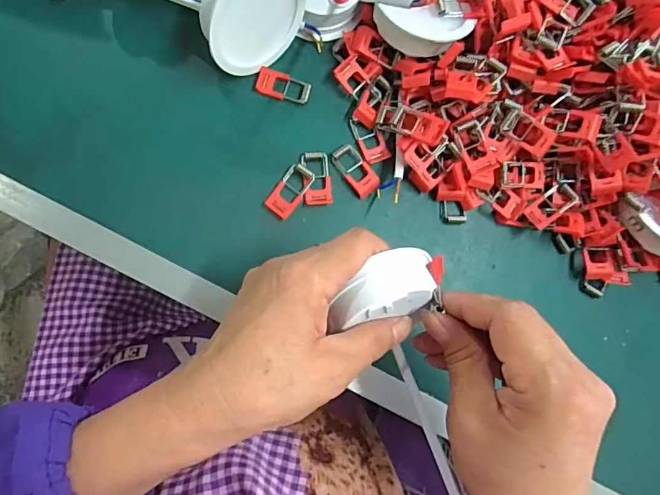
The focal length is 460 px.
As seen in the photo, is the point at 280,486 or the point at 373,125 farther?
the point at 373,125

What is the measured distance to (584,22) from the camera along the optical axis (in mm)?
308

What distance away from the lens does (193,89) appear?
0.307m

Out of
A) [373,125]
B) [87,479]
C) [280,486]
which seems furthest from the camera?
[373,125]

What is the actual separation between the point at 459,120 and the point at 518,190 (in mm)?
65

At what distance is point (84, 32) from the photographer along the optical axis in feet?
0.968

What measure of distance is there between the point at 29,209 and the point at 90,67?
10.2cm

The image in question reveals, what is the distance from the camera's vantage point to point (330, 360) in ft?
0.707

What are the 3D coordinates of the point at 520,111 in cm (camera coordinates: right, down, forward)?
(12.2, -8.8, 31.1)

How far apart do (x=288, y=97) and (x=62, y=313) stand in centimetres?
28.6

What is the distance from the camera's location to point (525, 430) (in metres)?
0.201

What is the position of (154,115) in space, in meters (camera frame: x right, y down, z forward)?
(-0.116, -0.088, 0.299)

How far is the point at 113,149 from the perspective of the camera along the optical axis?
0.293m

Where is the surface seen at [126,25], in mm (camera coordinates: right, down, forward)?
(-136, -149, 301)

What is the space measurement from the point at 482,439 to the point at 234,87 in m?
0.257

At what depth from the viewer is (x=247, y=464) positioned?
0.277 metres

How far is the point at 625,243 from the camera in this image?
334mm

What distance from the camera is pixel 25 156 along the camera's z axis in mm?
280

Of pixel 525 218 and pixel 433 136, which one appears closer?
pixel 433 136

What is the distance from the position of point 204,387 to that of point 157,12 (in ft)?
0.826

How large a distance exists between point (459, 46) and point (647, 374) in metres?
0.271

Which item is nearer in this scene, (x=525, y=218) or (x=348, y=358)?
(x=348, y=358)

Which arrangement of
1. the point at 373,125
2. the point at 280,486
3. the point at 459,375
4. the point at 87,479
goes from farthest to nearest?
the point at 373,125
the point at 280,486
the point at 459,375
the point at 87,479
